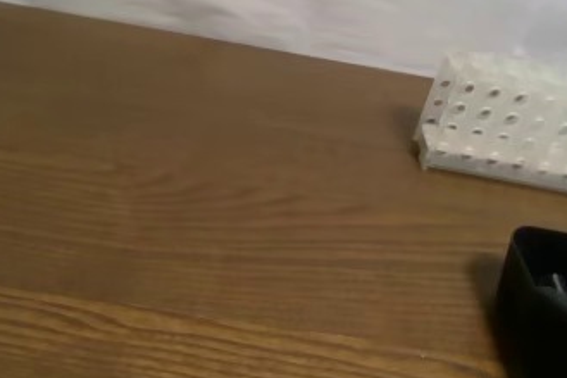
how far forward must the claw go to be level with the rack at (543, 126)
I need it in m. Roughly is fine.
0.35 m

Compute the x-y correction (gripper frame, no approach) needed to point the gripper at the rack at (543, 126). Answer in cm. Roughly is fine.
right by 23 cm, then down by 14 cm

